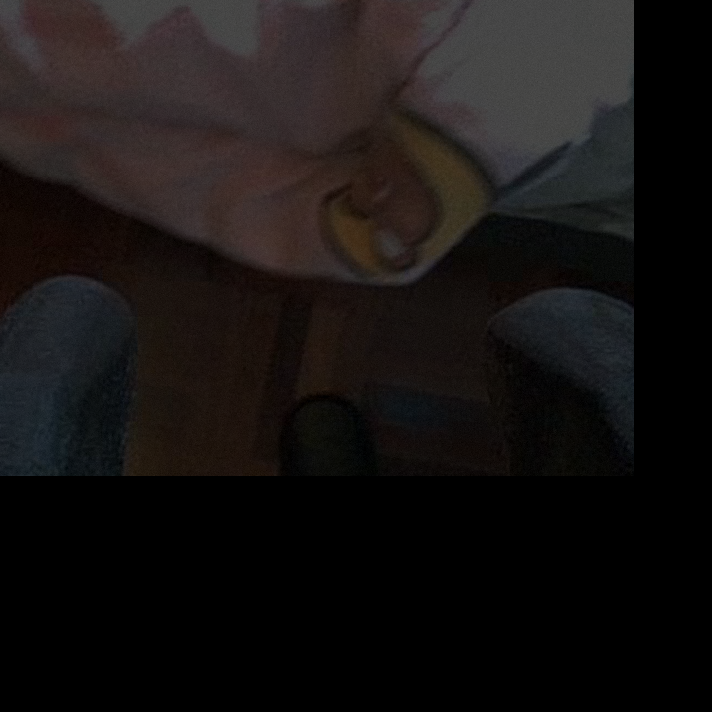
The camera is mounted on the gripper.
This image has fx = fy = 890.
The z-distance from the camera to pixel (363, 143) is 0.27 metres.
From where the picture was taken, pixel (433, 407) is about 0.67 metres away.
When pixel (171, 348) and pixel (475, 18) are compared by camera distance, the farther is pixel (171, 348).
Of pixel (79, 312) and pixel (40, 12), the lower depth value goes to pixel (79, 312).
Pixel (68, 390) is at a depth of 0.07 metres.
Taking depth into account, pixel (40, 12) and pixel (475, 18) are 0.14 metres apart.
